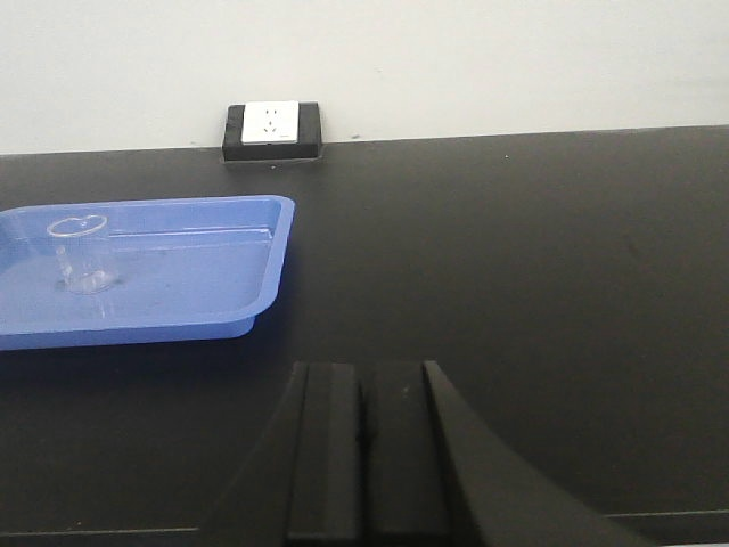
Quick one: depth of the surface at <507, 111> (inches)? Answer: 36.4
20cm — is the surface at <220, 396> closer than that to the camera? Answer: No.
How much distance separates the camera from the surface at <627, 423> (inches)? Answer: 13.5
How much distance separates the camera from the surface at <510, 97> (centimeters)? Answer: 91.5
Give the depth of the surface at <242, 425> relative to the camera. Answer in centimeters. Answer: 35.1
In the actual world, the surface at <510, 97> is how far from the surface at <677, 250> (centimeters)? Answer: 46.0
